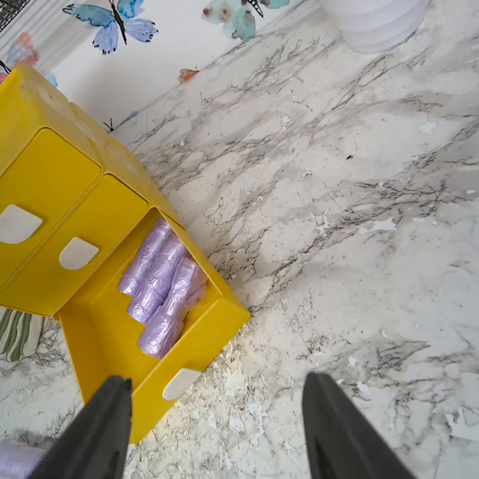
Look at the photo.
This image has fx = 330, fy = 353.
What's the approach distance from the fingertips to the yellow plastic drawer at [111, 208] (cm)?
26.7 centimeters forward.
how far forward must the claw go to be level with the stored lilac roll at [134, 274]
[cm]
Still 27.4 centimeters.
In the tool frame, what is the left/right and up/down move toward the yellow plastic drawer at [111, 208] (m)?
You'd move 0.109 meters to the left and 0.078 meters down.
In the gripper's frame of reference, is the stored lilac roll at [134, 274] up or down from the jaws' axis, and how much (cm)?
The up/down move of the end effector in its own frame that lines it up with the stored lilac roll at [134, 274] is 16.8 centimeters down.
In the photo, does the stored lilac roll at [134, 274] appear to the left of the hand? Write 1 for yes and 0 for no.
1
